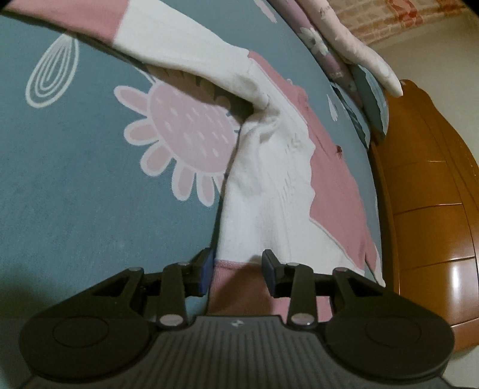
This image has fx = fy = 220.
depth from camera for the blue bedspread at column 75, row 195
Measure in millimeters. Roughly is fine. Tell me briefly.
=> Looks like 99 millimeters.
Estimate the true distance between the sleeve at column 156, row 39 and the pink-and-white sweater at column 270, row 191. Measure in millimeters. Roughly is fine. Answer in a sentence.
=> They're about 180 millimeters apart.
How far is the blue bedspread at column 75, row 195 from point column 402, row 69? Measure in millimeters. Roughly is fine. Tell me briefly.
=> Close to 2380 millimeters.
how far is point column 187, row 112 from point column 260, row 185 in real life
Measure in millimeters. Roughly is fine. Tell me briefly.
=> Just about 91 millimeters.
